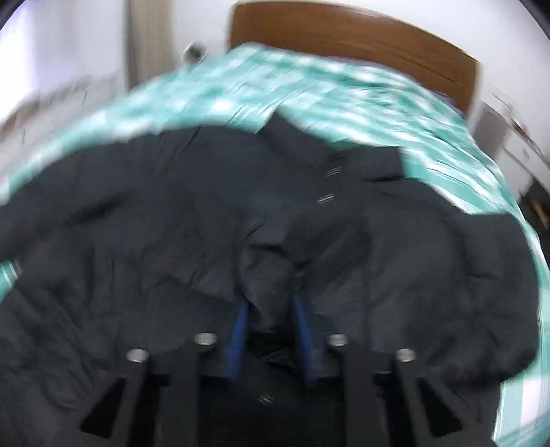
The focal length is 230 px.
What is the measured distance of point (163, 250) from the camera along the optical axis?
16.6 centimetres

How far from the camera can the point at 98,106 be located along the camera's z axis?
1284 millimetres

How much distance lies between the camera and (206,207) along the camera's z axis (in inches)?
7.91

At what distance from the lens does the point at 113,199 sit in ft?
0.634

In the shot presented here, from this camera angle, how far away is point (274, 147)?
0.266 metres

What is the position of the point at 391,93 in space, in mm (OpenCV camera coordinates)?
(603, -678, 918)

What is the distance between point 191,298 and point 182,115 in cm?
48.7

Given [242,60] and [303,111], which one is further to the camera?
[242,60]

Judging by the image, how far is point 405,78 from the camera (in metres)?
0.941

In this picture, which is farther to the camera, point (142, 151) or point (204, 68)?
point (204, 68)

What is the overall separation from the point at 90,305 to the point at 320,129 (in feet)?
1.667

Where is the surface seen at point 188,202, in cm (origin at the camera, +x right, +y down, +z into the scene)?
(-8.2, -2.0, 20.3)

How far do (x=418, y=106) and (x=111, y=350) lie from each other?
1.369m

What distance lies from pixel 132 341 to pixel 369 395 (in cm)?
13.8

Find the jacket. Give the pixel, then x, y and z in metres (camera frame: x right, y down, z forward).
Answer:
(165, 221), at (-0.097, -0.003, 0.185)

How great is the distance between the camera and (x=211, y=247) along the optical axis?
0.170 meters

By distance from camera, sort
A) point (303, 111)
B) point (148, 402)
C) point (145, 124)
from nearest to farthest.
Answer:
point (148, 402)
point (145, 124)
point (303, 111)

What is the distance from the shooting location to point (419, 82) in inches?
41.86
